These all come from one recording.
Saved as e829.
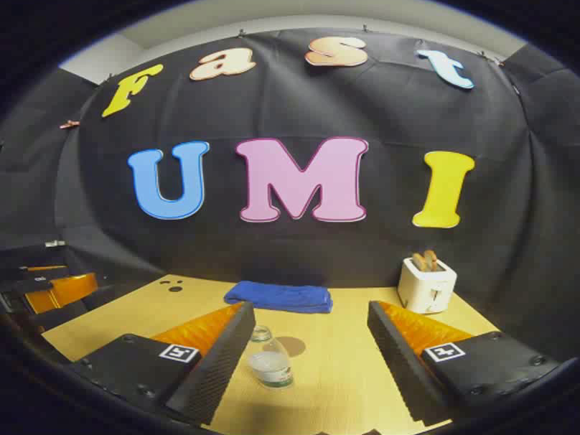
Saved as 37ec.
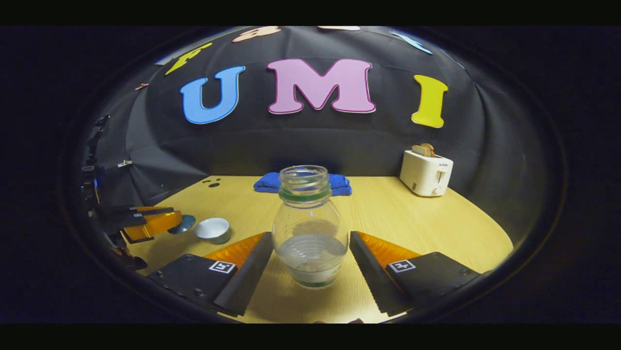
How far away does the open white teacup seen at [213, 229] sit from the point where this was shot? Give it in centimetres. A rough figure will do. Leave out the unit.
33
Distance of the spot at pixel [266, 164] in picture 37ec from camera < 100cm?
yep
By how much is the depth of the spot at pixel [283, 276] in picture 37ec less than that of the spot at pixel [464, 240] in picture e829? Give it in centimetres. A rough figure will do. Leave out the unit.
44
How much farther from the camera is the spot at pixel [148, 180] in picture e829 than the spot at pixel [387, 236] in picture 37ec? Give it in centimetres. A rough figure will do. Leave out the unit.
43
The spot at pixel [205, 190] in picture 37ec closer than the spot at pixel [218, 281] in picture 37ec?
nope
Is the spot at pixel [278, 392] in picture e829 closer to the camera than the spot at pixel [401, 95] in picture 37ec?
yep
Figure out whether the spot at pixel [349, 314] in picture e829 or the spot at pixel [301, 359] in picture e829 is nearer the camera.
spot at pixel [301, 359] in picture e829
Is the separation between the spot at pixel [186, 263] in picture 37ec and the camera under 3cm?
nope
